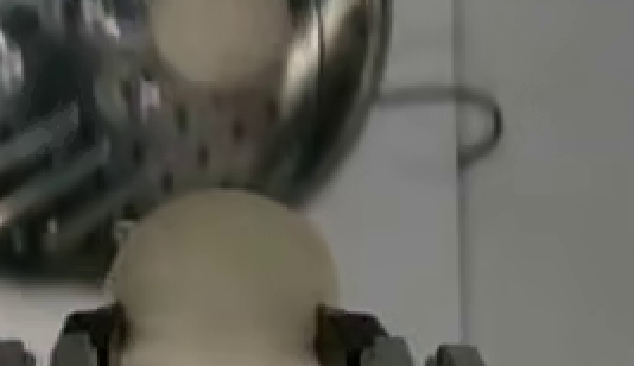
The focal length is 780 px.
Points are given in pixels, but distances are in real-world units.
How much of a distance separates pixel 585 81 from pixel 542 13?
0.230 ft

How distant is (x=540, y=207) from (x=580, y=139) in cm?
7.6

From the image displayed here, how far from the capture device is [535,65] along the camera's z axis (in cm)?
69.6

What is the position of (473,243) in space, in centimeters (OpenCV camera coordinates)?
(11.9, 4.6, 64.1)

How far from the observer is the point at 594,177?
27.70 inches

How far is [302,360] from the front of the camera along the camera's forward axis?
0.232 m

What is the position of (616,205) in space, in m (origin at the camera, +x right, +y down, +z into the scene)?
(0.247, 0.018, 0.708)

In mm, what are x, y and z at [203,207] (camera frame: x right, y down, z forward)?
(-35, 8, 235)

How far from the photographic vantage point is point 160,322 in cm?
22.4

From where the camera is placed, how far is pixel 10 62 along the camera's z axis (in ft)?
1.279

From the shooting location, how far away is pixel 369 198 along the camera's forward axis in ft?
2.012

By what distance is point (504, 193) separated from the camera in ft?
2.176

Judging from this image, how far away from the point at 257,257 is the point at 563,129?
0.521m

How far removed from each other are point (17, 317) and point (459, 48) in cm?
41.2

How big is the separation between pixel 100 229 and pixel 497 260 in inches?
14.02

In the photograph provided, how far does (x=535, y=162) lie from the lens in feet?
2.236

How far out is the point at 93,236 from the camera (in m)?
0.397

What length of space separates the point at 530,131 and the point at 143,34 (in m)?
0.381
